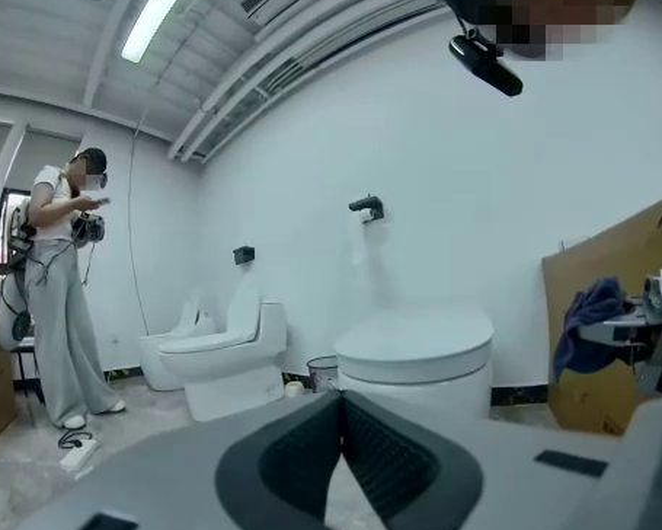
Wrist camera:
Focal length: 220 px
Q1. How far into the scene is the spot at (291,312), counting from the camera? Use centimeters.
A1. I'd say 148.5 centimeters.

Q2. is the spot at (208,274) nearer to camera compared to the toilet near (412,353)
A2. nope

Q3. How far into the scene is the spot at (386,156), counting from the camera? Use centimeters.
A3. It's 120.6 centimeters away.

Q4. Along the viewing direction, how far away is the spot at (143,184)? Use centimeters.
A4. 196.5 centimeters.

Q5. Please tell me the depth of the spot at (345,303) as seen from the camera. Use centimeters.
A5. The depth is 126.0 centimeters.

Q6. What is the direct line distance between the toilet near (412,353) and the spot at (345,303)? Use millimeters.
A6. 960 millimeters

